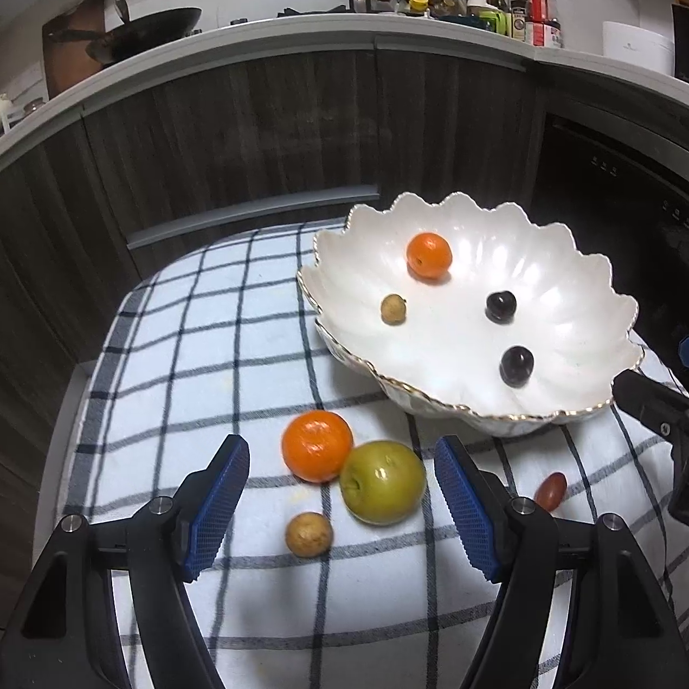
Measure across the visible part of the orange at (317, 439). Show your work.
True size ≈ 4.5 cm
Edges: (297, 477), (333, 412)
Size in pixels = √((333 - 297)² + (477 - 412)²) = 74 px
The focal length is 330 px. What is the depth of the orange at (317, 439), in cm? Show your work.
Depth = focal length · true size / size in pixels = 330 · 4.5 / 74 = 20.1 cm
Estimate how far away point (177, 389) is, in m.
0.25
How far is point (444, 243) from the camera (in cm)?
29.8
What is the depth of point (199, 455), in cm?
21.5
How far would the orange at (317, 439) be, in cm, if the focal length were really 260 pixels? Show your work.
Depth = focal length · true size / size in pixels = 260 · 4.5 / 74 = 15.8 cm
